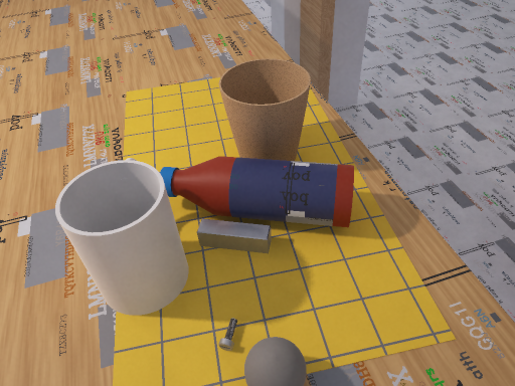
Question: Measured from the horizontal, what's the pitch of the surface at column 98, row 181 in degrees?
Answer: 90

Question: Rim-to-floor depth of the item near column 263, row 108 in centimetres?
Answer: 9.2

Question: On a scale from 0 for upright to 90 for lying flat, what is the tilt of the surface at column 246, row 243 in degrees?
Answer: 0

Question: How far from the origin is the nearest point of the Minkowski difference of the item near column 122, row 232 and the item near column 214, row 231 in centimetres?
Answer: 1.7

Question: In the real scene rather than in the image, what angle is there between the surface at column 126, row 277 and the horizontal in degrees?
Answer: 90

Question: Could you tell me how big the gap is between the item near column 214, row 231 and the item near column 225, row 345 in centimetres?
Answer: 7.2

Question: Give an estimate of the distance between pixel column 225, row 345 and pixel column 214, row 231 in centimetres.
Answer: 10.4

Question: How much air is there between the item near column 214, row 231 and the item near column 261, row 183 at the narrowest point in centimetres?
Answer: 0.9

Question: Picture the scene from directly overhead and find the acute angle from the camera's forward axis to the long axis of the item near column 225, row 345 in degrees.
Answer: 18

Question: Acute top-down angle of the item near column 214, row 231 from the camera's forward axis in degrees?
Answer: 76

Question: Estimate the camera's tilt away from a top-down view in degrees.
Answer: 46

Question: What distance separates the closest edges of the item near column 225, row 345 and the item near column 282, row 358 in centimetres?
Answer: 2.1

